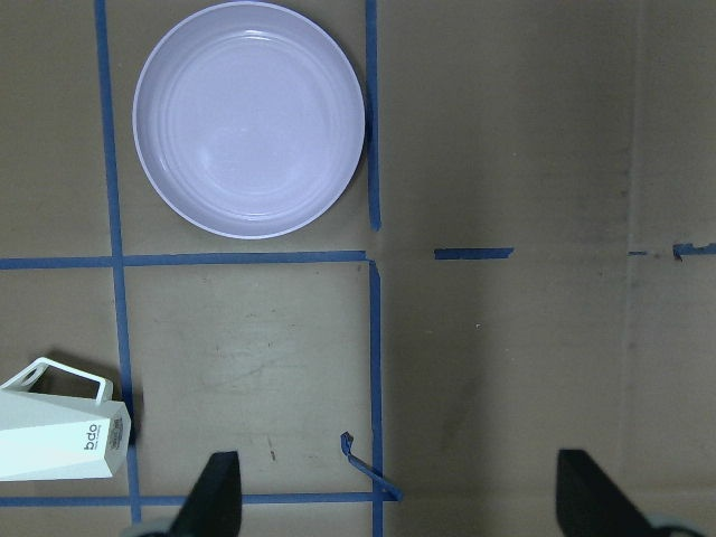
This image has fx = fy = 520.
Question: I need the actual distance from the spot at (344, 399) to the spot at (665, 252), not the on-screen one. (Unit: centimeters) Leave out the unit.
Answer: 33.5

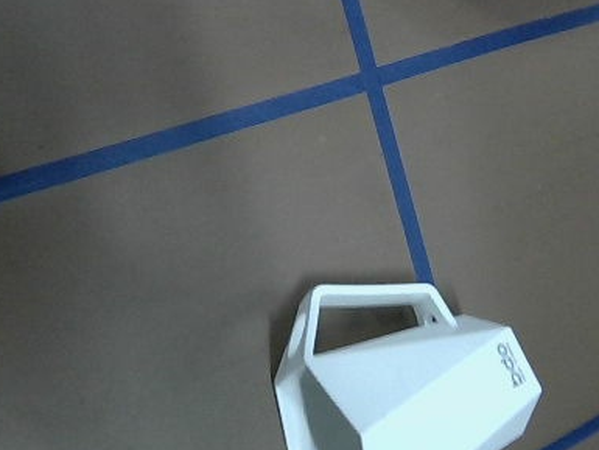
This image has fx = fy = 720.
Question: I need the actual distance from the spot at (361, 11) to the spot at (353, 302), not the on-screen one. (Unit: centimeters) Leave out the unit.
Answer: 14.6

